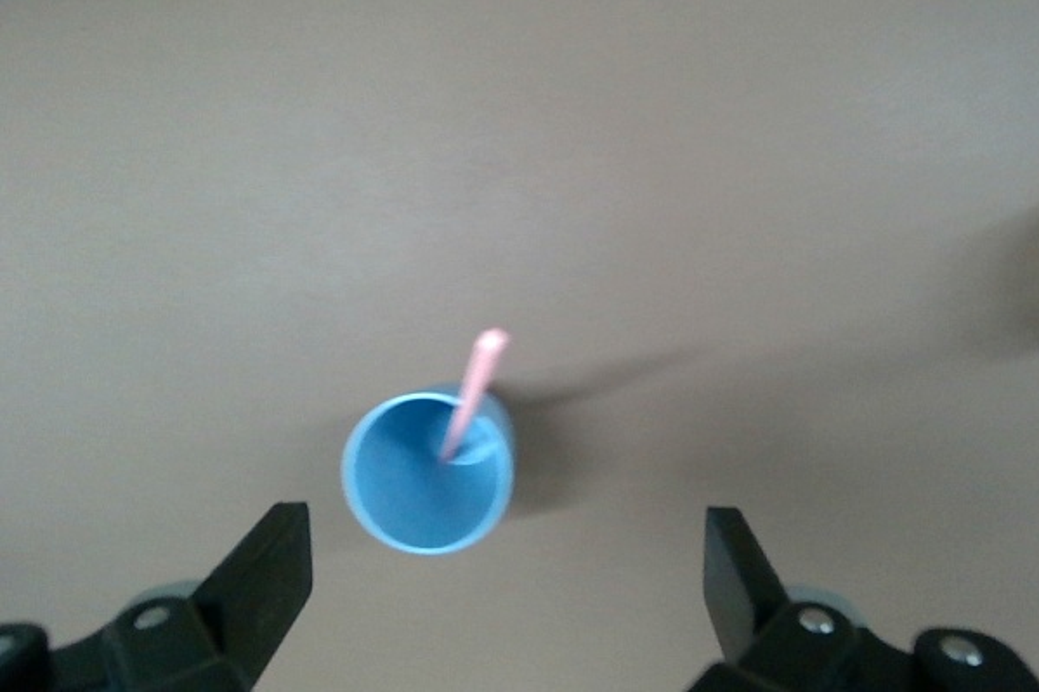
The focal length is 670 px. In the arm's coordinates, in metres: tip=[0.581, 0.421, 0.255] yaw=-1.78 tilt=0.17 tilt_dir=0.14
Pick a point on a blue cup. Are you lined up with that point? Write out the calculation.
Blue cup: pixel (429, 505)
Spot straight below the gripper: (562, 389)
Offset right in the picture ~ -0.071 m
Offset up in the picture ~ -0.056 m
Picture right, in the arm's axes = (cos(yaw), sin(yaw)) = (cos(-1.78), sin(-1.78)) = (-0.208, -0.978)
Picture up, in the arm's axes = (-sin(yaw), cos(yaw)) = (0.978, -0.208)
Move = offset right * picture right + offset up * picture up = -0.071 * (-0.208, -0.978) + (-0.056) * (0.978, -0.208) = (-0.040, 0.081) m
Goal = tip + move = (0.581, 0.421) + (-0.040, 0.081) = (0.541, 0.502) m
Length of the move = sqrt((-0.040)**2 + 0.081**2) = 0.090 m
Lined up (within 0.02 m)? 0.090 >= 0.02, so no
